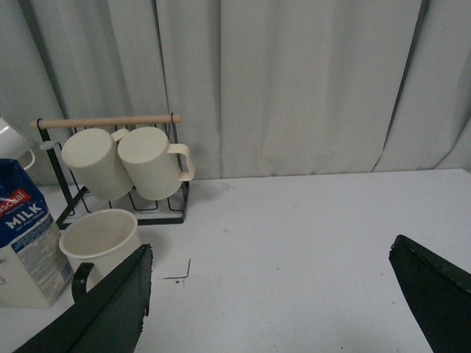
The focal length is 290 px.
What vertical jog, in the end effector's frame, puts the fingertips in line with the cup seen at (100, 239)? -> The gripper's vertical error to the cup seen at (100, 239), expressed in its own frame, is 21.5 cm down.
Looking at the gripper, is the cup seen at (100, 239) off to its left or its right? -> Compared with the jaws, the cup seen at (100, 239) is off to the left.
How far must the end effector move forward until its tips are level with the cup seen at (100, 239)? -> The approach depth from the fingertips to the cup seen at (100, 239) is about 24.5 cm.
